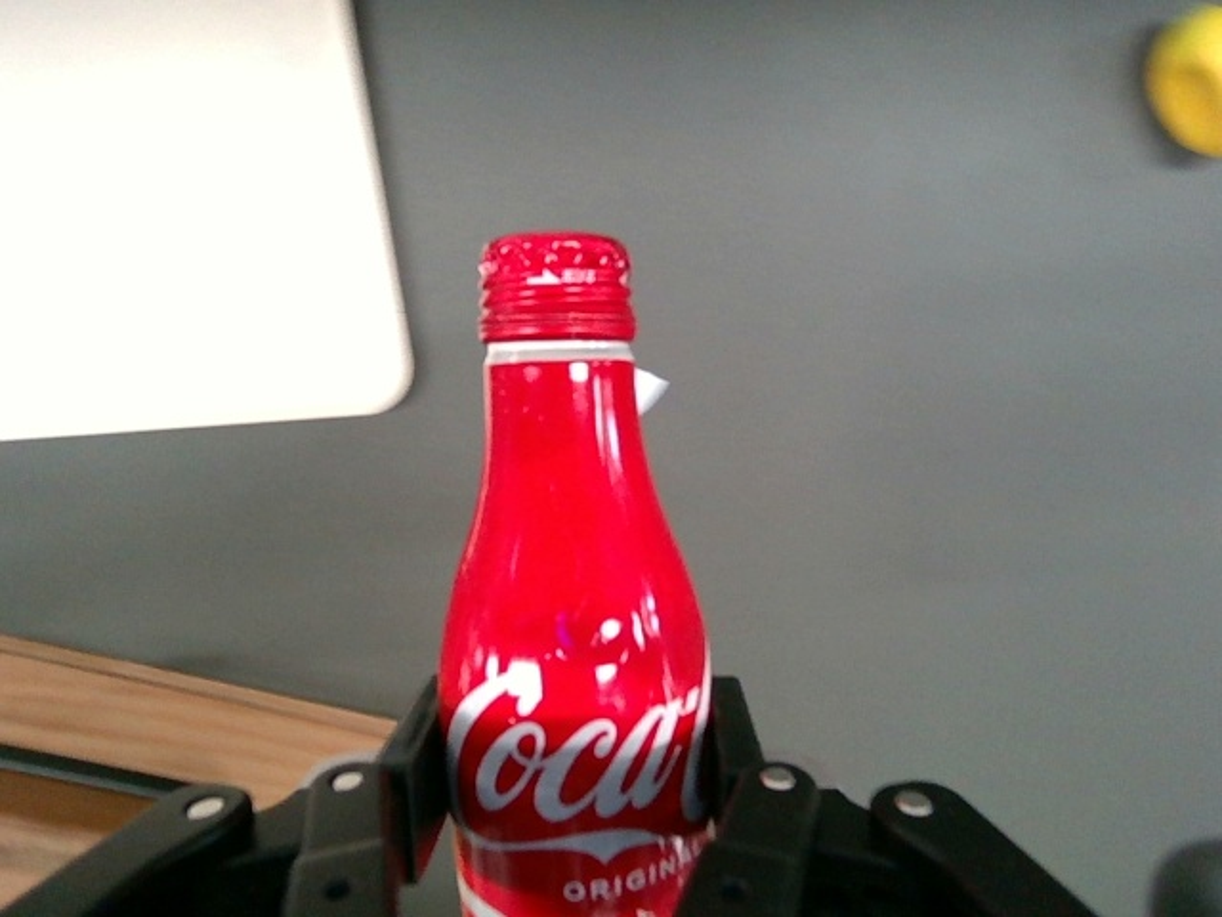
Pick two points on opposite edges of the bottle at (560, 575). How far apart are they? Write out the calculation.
True size ~ 4.0 cm
Edge pixels: (457, 575), (686, 575)
Apparent size = 686 - 457 = 229 px
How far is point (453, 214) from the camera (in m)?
0.44
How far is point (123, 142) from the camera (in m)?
0.42
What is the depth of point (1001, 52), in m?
0.41
